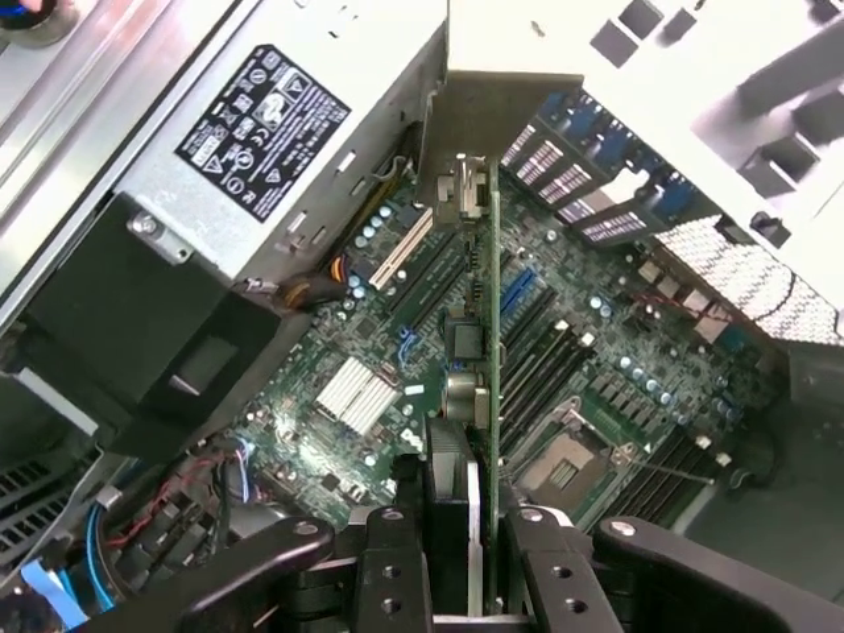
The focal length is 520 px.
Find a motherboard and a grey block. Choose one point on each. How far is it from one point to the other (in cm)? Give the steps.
Motherboard: at (631, 375), depth ≈ 38.3 cm
Grey block: at (613, 42), depth ≈ 36.4 cm
Difference across the image ≈ 23.8 cm
Depth difference = 38.3 - 36.4 = 1.9 cm
Straight-line distance = √(difference across the image² + depth difference²) = √(23.8² + 1.9²) = 23.9 cm
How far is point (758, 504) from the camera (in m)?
0.342
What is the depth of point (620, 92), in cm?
22.6
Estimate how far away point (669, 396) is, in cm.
37.9
